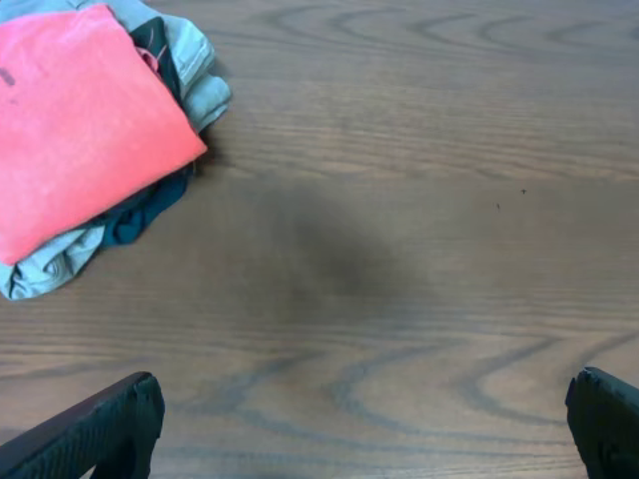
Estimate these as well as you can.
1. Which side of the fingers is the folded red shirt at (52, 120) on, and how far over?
Left 22.8cm
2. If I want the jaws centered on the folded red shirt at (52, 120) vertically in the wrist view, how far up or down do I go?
Up 1.4cm
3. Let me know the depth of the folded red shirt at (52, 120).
31.1cm
